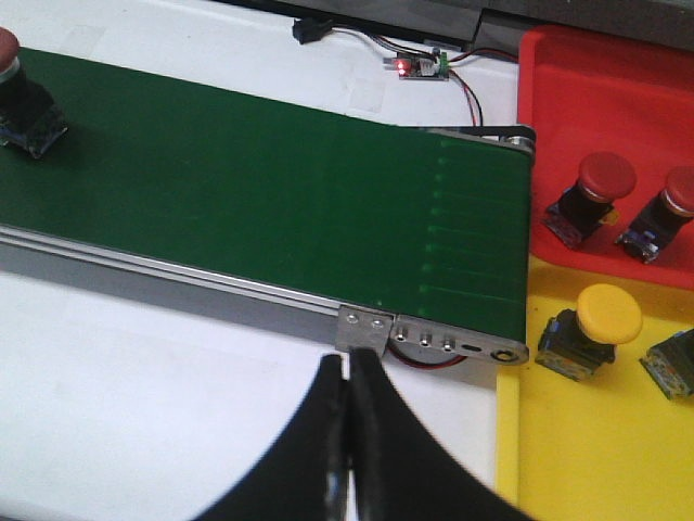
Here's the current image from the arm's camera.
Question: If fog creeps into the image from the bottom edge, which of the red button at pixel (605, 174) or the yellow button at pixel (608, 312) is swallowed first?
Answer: the yellow button

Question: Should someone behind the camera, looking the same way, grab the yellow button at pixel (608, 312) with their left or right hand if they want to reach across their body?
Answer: left

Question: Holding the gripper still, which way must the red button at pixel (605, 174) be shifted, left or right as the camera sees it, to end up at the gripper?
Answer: left

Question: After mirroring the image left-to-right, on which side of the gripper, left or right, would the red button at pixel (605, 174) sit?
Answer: left

